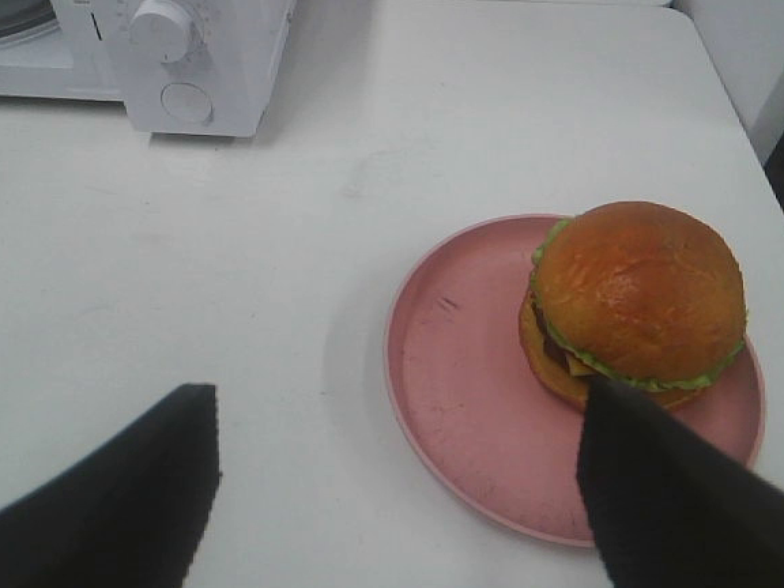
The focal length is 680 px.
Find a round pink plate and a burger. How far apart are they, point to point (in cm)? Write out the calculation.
Round pink plate: pixel (463, 404), depth ~ 38.7 cm
Burger: pixel (639, 294), depth ~ 31.9 cm
Difference across the image ~ 10.1 cm
Depth difference = 38.7 - 31.9 = 6.8 cm
Distance = sqrt(difference across the image**2 + depth difference**2) = sqrt(10.1**2 + 6.8**2) = 12.2 cm
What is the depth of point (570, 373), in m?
0.36
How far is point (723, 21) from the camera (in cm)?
61.7
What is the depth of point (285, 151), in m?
0.54
